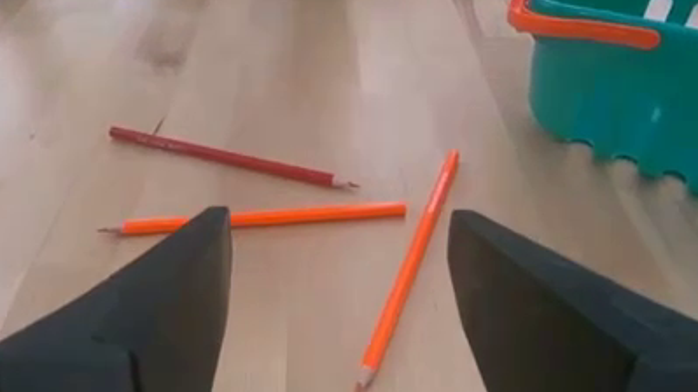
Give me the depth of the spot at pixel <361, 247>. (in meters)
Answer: In this image, the depth of the spot at pixel <361, 247> is roughly 0.314 m.
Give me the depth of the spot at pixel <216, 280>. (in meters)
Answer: In this image, the depth of the spot at pixel <216, 280> is roughly 0.091 m.
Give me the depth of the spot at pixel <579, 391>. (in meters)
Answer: In this image, the depth of the spot at pixel <579, 391> is roughly 0.074 m.
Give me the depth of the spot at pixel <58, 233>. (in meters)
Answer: In this image, the depth of the spot at pixel <58, 233> is roughly 0.313 m.
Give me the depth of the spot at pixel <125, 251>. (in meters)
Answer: In this image, the depth of the spot at pixel <125, 251> is roughly 0.305 m.
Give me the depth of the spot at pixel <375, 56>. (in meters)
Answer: In this image, the depth of the spot at pixel <375, 56> is roughly 0.462 m.
